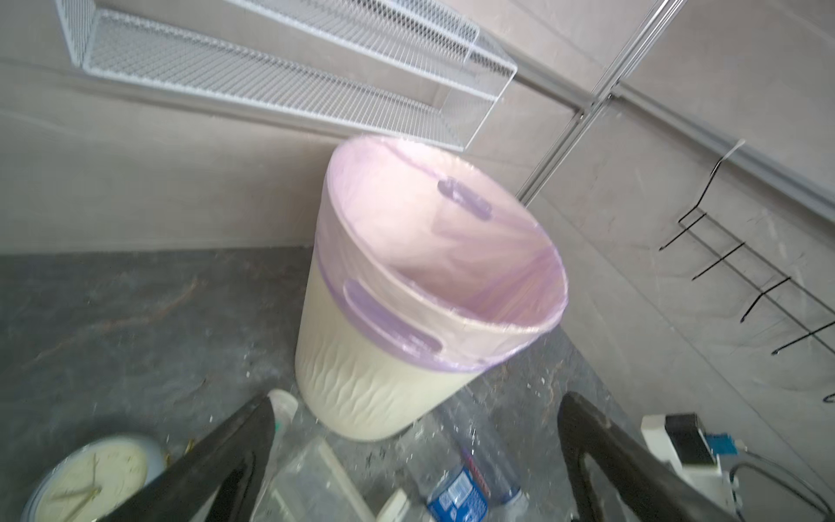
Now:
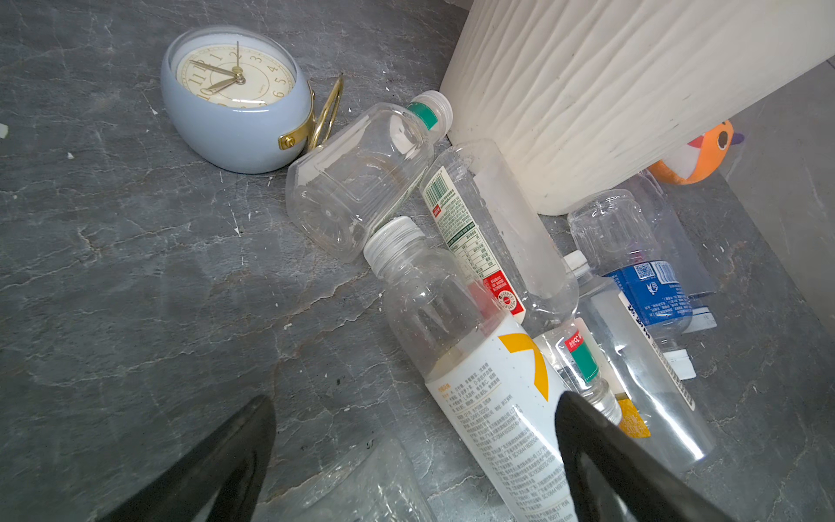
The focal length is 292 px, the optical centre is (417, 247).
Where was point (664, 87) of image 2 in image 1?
[406, 403]
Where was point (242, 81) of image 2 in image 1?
[98, 492]
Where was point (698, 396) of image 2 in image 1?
out of view
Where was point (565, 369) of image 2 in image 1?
out of view
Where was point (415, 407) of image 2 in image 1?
out of view
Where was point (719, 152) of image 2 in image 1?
hidden
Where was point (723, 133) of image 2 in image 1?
hidden
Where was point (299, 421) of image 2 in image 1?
out of view
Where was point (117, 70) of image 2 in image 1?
out of view
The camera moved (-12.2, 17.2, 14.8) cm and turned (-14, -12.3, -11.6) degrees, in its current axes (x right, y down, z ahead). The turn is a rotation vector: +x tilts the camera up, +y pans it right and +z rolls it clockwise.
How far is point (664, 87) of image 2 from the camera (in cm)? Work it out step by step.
Same point in image 1: (406, 403)
Lens distortion: small, but non-square pixels can throw off triangulation
Depth by eye: about 18.6 cm
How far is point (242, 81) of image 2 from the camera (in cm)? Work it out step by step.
Same point in image 1: (98, 492)
Lens distortion: small, but non-square pixels can throw off triangulation
Depth by eye: about 18.9 cm
